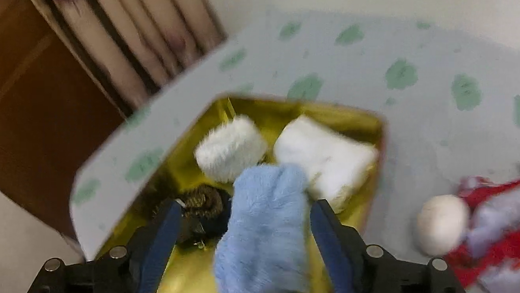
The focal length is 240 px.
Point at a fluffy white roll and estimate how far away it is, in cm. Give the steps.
Location: (231, 150)
Endpoints: (201, 171), (258, 129)
Apparent span = √((258 - 201)² + (171 - 129)²) = 71 px
Real span ≈ 6.3 cm
Depth = focal length · real span / apparent span = 240 · 6.3 / 71 = 21.3 cm
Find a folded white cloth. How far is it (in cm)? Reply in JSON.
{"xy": [327, 158], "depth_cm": 17.8}
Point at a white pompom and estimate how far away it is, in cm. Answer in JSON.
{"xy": [442, 224], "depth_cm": 11.3}
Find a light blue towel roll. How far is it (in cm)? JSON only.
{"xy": [266, 239], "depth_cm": 14.7}
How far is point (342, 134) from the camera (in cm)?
19.6
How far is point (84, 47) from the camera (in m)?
0.530
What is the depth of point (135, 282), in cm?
6.3
